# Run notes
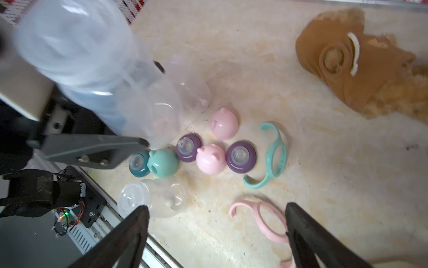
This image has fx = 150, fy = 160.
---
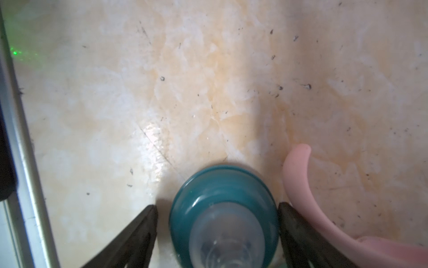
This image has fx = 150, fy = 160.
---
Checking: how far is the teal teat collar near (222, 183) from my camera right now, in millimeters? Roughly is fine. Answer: Approximately 82 millimeters.
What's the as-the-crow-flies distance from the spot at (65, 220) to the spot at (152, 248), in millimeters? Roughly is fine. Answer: Approximately 63 millimeters.
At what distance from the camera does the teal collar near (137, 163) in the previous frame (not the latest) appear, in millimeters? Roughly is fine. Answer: Approximately 385 millimeters.
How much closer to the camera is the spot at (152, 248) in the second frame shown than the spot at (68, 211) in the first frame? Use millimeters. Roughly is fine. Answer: 328 millimeters.
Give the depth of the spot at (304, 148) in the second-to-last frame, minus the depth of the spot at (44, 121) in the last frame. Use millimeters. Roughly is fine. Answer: 223 millimeters.
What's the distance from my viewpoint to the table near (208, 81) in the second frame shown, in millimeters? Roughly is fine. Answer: Approximately 100 millimeters.
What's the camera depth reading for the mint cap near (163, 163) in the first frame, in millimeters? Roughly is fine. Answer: Approximately 347 millimeters.
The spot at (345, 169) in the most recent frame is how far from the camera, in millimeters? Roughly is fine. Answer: Approximately 103 millimeters.
